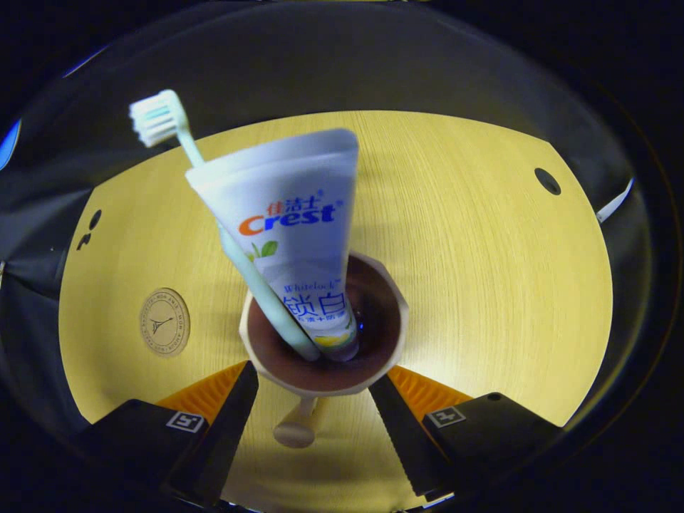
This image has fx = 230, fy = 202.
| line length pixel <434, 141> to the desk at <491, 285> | 8.4 inches. |
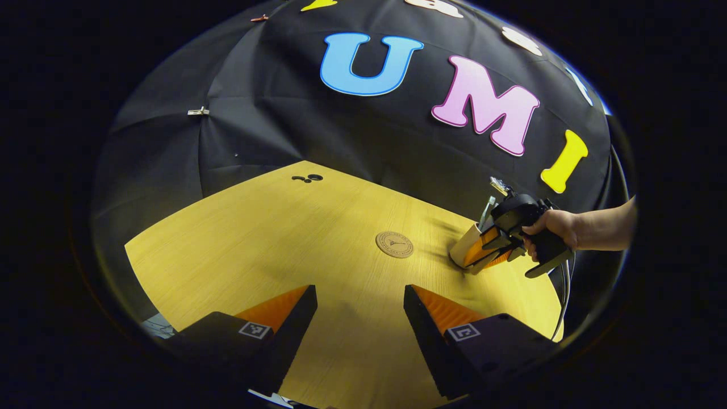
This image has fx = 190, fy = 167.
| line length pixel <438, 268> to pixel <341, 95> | 24.3 inches. |
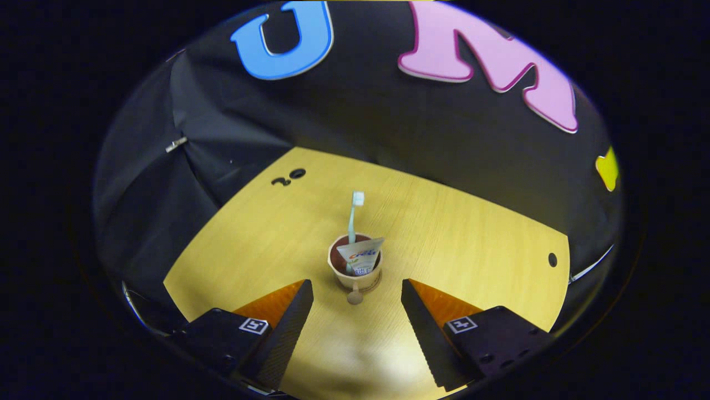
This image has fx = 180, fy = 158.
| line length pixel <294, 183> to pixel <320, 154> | 7.2 inches. |
